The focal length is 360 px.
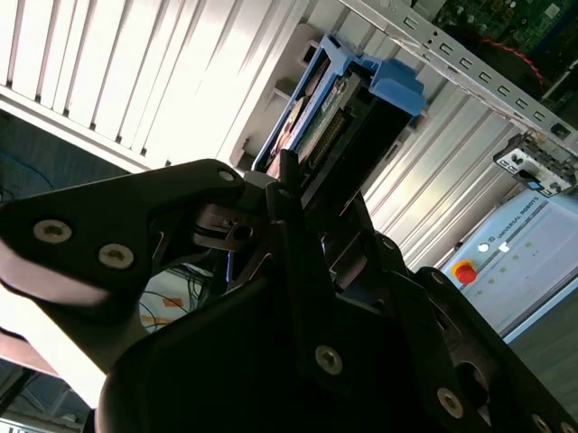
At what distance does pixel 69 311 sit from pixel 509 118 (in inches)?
20.22

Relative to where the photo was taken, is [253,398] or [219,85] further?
[219,85]

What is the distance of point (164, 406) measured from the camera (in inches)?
2.14

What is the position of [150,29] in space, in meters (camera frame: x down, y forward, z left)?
(-0.238, 0.454, 0.177)

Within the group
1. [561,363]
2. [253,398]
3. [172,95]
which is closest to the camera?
[253,398]

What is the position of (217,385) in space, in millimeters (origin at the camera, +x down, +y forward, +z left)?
(29, 61, 12)

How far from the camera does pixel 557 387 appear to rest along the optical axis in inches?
82.45

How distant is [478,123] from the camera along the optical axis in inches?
19.46

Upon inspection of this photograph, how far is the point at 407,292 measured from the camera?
0.098 metres

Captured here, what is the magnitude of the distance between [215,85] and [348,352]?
474mm

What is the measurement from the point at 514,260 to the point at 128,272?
64.6 cm

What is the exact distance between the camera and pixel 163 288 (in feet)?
5.263

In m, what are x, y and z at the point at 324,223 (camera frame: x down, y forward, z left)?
(0.003, 0.140, -0.014)

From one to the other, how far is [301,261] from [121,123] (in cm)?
51.6

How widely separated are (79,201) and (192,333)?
0.129 ft

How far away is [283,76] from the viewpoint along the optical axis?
470 mm

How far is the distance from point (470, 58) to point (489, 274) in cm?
41.4

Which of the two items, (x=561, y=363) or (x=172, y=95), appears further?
(x=561, y=363)

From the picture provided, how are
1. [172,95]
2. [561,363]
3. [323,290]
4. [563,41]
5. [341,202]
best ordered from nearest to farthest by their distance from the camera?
1. [323,290]
2. [341,202]
3. [563,41]
4. [172,95]
5. [561,363]

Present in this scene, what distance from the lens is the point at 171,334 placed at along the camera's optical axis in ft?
0.214

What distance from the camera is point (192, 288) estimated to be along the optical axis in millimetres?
1581

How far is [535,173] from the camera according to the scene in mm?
391
